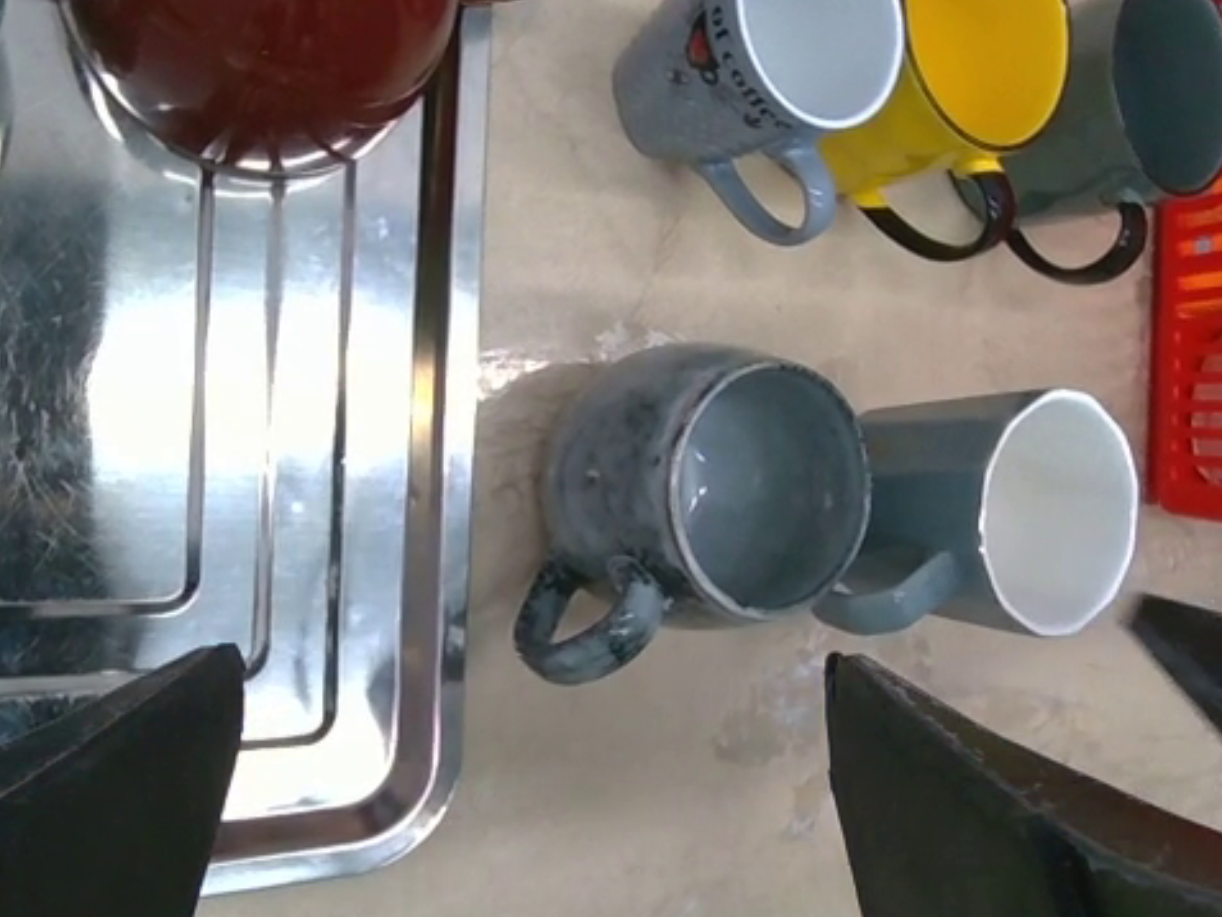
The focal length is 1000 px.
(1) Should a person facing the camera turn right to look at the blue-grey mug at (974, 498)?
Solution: no
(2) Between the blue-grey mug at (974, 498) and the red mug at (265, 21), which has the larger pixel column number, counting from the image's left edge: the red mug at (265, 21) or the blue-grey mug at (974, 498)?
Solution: the blue-grey mug
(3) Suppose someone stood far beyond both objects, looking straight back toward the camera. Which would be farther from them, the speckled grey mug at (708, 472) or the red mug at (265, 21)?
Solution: the red mug
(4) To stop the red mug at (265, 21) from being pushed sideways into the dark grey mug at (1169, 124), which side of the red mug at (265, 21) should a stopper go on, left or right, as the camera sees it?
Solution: right
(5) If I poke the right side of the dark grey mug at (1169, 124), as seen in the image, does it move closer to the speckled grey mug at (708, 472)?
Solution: yes
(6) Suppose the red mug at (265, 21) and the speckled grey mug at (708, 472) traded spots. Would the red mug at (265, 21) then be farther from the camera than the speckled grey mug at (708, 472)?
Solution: yes
